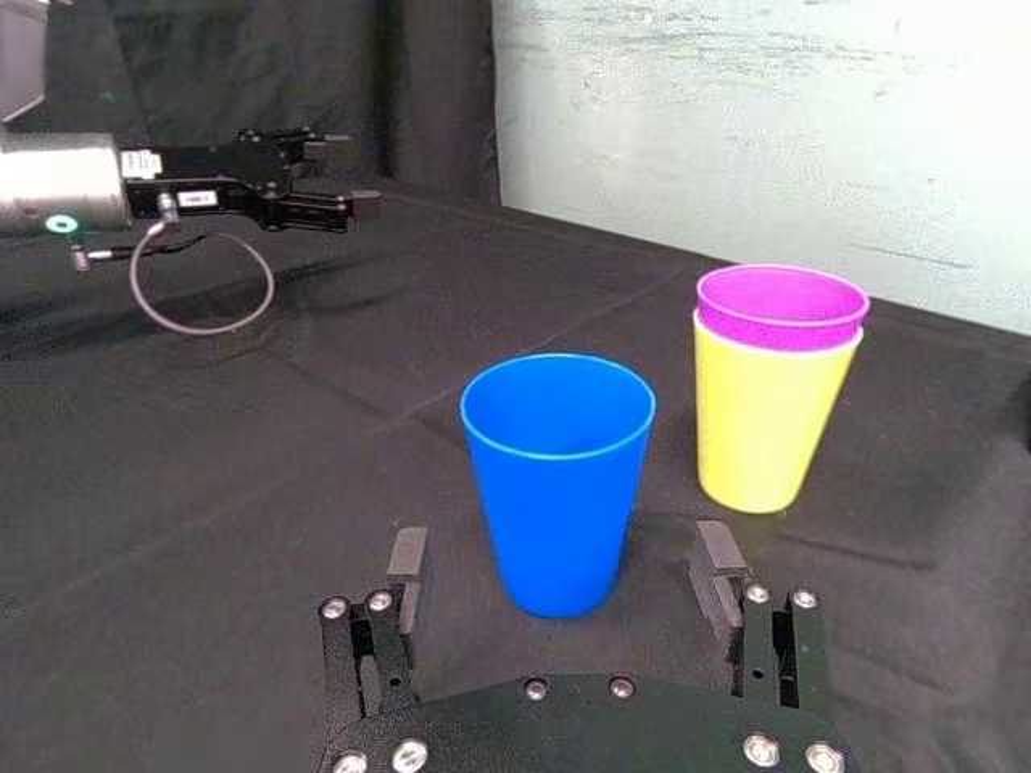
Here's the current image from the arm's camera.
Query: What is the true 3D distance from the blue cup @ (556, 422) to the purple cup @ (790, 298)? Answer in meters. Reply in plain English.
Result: The blue cup @ (556, 422) and the purple cup @ (790, 298) sit about 0.117 meters from each other.
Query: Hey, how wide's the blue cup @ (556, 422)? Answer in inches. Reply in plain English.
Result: The width across the blue cup @ (556, 422) works out to 2.0 inches.
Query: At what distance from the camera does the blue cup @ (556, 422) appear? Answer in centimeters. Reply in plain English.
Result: The blue cup @ (556, 422) lies at roughly 24.5 centimeters from the camera.
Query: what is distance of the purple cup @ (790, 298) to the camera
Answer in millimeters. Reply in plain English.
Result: The camera sees the purple cup @ (790, 298) at a depth of 271 millimeters.
